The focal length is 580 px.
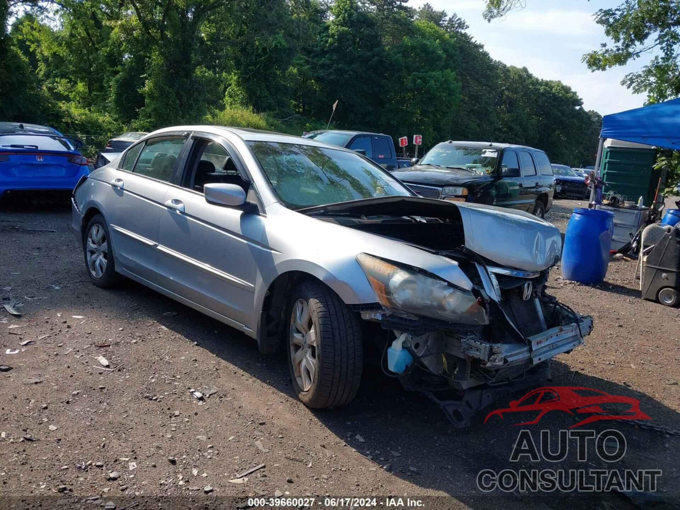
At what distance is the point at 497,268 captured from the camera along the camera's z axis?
141 inches

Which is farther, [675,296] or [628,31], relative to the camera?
[628,31]

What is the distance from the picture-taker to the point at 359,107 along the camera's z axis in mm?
46469

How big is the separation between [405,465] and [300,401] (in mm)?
844

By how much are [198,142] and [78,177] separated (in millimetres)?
6253

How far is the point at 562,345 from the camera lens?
12.2ft

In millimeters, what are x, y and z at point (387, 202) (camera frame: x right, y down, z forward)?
(320, -348, 3893)

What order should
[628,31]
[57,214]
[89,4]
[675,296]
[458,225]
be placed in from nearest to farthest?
[458,225], [675,296], [57,214], [628,31], [89,4]

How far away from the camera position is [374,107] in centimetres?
4831

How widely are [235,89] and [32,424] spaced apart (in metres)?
35.6

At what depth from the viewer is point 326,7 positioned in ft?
163

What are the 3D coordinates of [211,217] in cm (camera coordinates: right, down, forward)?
(-95, -28, 434)

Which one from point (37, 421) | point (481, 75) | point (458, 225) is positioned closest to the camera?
point (37, 421)

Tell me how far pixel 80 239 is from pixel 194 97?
21.5 m

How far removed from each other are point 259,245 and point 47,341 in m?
1.91

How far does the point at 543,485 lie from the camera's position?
310 cm

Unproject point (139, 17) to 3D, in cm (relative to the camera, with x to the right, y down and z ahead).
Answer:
(-856, -1013, 2495)

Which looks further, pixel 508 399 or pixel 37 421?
pixel 508 399

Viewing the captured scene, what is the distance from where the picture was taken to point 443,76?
1955 inches

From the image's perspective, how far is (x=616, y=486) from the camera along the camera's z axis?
123 inches

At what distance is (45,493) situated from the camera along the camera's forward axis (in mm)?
2664

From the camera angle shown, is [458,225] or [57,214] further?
[57,214]

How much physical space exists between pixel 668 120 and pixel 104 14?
990 inches
